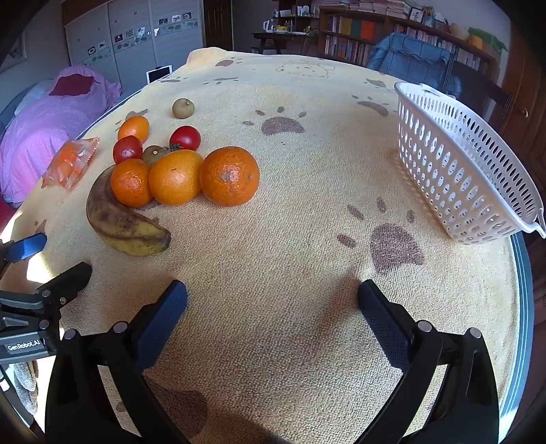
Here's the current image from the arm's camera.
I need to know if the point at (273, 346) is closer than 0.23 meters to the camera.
Yes.
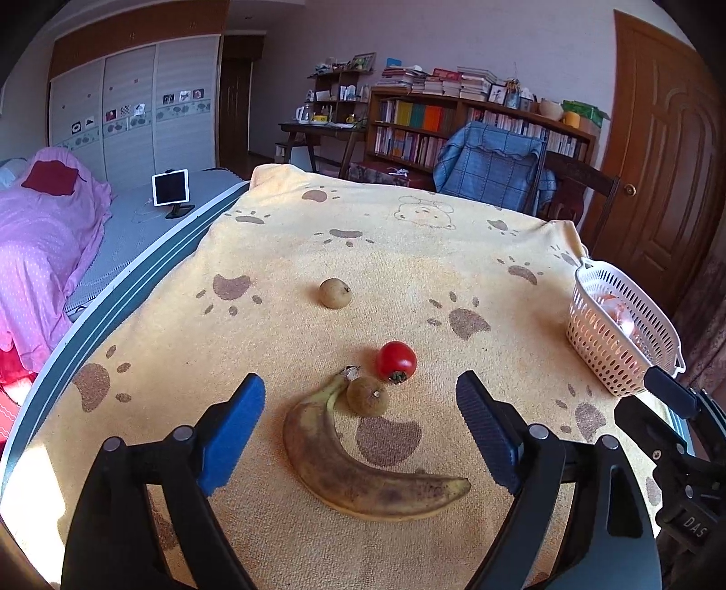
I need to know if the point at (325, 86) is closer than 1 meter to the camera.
No.
